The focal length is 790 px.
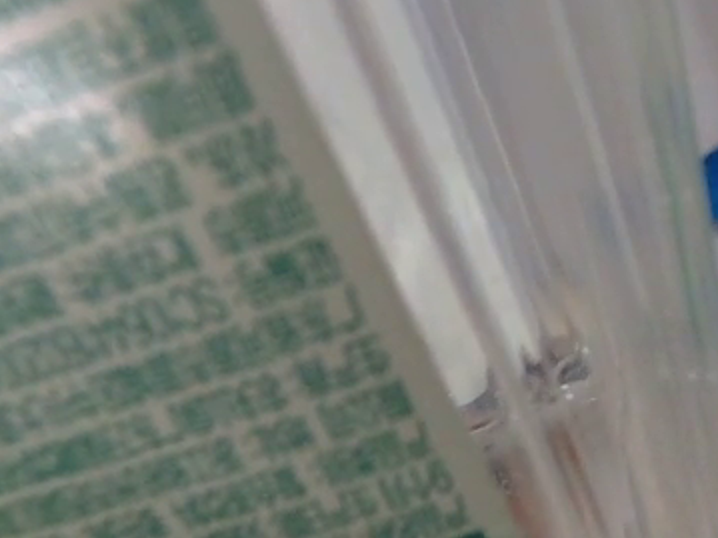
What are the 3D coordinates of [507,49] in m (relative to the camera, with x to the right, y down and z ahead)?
(0.045, -0.067, 0.239)

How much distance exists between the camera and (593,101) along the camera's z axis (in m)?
0.27

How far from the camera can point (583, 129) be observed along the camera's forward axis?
26.1 cm

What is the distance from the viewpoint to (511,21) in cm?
24.2

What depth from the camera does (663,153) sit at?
0.28 m

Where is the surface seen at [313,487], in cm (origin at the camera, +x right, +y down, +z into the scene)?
(-0.3, 1.5, 5.5)

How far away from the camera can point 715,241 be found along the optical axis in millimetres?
274

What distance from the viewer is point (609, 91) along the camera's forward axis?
27.3 centimetres

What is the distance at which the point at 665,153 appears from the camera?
0.28m

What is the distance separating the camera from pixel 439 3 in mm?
220

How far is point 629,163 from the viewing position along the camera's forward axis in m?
0.27
